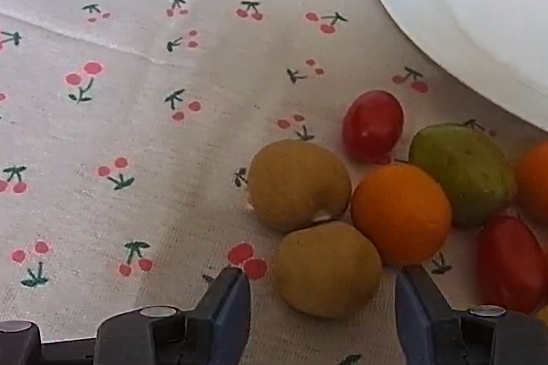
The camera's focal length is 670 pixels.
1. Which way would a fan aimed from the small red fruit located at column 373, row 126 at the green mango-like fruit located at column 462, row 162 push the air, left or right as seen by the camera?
right
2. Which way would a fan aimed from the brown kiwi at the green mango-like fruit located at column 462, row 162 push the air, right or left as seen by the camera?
right
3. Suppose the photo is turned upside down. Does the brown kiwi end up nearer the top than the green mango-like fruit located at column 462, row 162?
yes
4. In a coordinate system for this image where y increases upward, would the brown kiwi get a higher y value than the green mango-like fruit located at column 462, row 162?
no
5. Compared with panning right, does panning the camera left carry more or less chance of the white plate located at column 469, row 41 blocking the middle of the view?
less
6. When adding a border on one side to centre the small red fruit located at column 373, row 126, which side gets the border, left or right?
right
